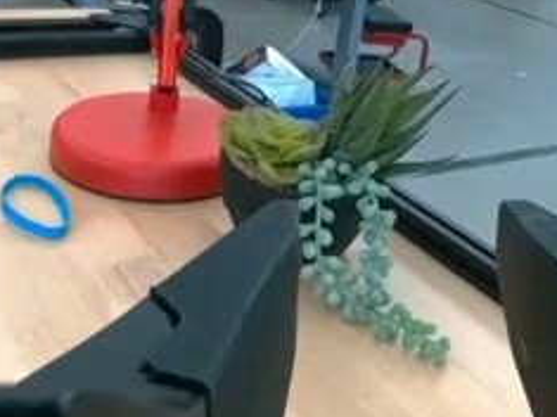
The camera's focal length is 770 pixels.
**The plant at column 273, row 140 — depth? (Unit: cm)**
44.4

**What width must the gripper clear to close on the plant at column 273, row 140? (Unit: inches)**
2.2

